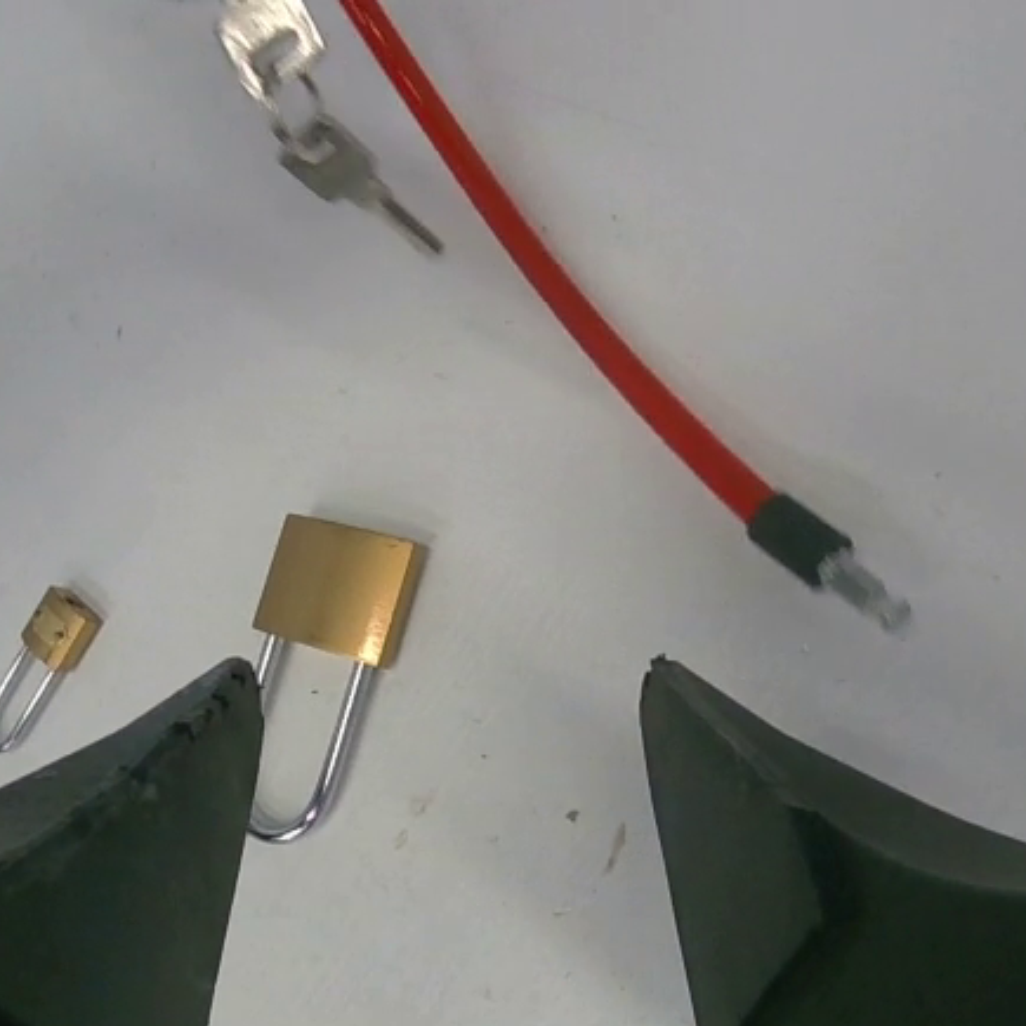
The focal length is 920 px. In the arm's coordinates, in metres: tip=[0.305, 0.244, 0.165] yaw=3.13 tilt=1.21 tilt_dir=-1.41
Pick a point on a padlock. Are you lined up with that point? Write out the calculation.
Padlock: pixel (62, 626)
Where the gripper would land if it went straight down: (661, 757)
Offset right in the image ≈ -0.242 m
Offset up in the image ≈ 0.061 m
Image right, in the arm's axes = (cos(yaw), sin(yaw)) = (cos(3.13), sin(3.13)) = (-1.000, 0.012)
Image up, in the arm's axes = (-sin(yaw), cos(yaw)) = (-0.012, -1.000)
Move = offset right × image right + offset up × image up = -0.242 × (-1.000, 0.012) + 0.061 × (-0.012, -1.000) = (0.241, -0.064) m
Target = tip + move = (0.305, 0.244) + (0.241, -0.064) = (0.546, 0.180) m
Length of the move = √(0.241² + (-0.064)²) = 0.249 m
Lined up (within 0.02 m)? 0.249 ≥ 0.02, so no
